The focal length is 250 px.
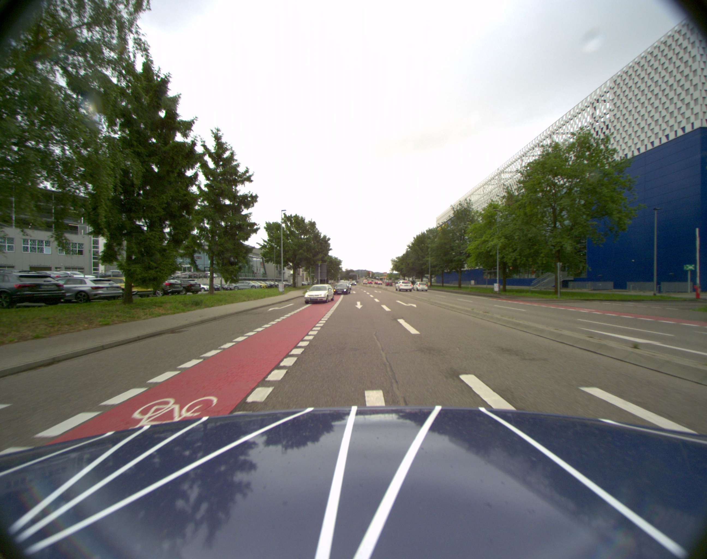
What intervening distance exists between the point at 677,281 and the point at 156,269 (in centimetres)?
4729

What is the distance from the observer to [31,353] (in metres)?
5.92

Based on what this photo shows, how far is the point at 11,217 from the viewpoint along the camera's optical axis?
21.6 ft

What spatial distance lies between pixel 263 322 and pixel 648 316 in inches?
737

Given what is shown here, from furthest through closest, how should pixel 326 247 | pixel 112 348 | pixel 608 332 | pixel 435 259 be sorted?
pixel 435 259 → pixel 326 247 → pixel 608 332 → pixel 112 348

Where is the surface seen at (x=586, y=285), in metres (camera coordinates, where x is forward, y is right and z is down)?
(37.94, 35.36, 0.50)

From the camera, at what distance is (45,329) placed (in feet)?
25.0

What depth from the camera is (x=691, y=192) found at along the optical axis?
26011 millimetres

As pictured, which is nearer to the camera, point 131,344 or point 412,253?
point 131,344

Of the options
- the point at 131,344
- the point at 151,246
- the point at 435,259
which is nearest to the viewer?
the point at 131,344

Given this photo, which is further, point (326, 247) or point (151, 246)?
point (326, 247)

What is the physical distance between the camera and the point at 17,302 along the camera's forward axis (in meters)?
10.6

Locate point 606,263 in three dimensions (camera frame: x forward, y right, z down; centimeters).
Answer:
(3488, 3536, -268)

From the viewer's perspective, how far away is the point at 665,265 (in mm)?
28201

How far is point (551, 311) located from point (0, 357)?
2088cm

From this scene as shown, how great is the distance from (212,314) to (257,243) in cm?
3581

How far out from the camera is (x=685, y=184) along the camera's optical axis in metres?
26.4

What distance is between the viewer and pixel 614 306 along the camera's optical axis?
52.0 feet

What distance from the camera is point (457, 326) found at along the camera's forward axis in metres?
8.80

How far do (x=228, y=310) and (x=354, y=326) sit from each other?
937 centimetres

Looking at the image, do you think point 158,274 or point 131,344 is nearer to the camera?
point 131,344

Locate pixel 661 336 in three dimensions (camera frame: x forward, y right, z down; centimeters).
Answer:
(739, 912, 163)

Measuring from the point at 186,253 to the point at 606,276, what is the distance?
167 ft
